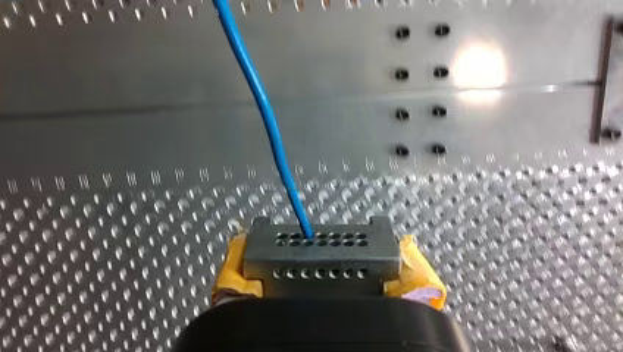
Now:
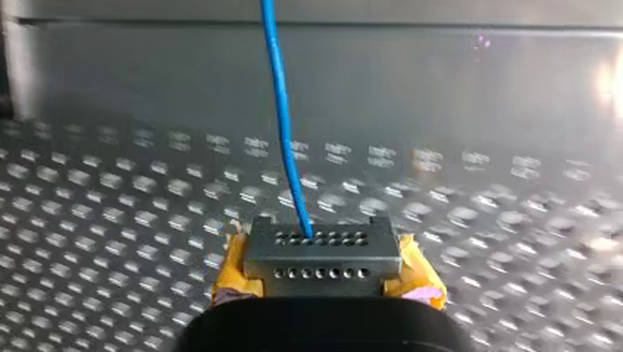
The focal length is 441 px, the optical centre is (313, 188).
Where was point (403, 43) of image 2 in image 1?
[130, 121]
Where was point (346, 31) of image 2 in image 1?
[99, 117]
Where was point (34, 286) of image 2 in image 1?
out of view
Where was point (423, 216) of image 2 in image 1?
[164, 208]
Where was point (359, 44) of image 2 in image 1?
[108, 123]
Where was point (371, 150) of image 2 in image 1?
[127, 177]
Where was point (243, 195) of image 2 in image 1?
[59, 213]
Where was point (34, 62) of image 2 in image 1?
out of view
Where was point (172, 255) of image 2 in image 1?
[22, 257]
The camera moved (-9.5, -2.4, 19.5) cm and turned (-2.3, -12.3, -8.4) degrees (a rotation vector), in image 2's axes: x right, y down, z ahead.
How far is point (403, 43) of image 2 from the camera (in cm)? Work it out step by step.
Match in image 1: (130, 121)
Lens distortion: small
With the camera's turn undone = (130, 121) rotated by (2.3, 12.3, 8.4) degrees = (244, 89)
Disparity in x = 244 - 403 = -159 px
Pixels from centre = 244 - 313 = -69 px
Depth = (focal length × move right - pixels from centre × move ahead) / disparity = (441 × (-9.5) - (-69) × 19.5) / (-159) = (-4189.5 - (-1345.5)) / (-159) = -2844 / (-159) = 17.9 cm
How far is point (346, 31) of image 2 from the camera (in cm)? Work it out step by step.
Match in image 1: (99, 117)
Lens distortion: small
With the camera's turn undone = (99, 117) rotated by (2.3, 12.3, 8.4) degrees = (218, 83)
Disparity in x = 218 - 346 = -128 px
Pixels from centre = 218 - 313 = -95 px
Depth = (focal length × move right - pixels from centre × move ahead) / disparity = (441 × (-9.5) - (-95) × 19.5) / (-128) = (-4189.5 - (-1852.5)) / (-128) = -2337 / (-128) = 18.3 cm
